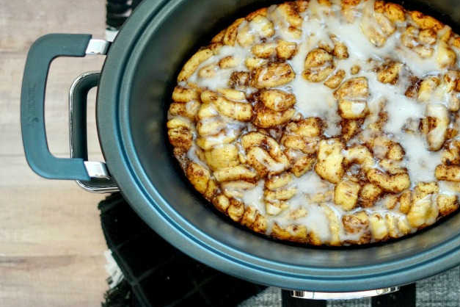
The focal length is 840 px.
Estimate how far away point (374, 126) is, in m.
0.595
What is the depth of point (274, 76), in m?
0.594
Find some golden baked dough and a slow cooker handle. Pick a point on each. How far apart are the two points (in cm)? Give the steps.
Golden baked dough: at (337, 120), depth: about 59.9 cm
Slow cooker handle: at (37, 106), depth: about 53.9 cm
Offset across the image: about 19.3 cm
Depth offset = 59.9 - 53.9 = 6.0 cm
Distance = sqrt(offset across the image^2 + depth offset^2) = sqrt(19.3^2 + 6.0^2) = 20.2 cm
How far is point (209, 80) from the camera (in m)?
0.603
